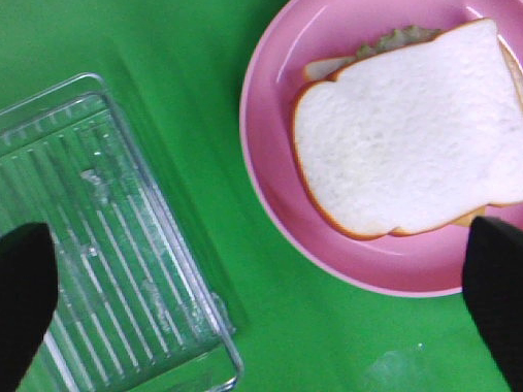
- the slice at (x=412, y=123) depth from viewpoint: 30.3 cm
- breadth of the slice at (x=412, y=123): 13.6 cm
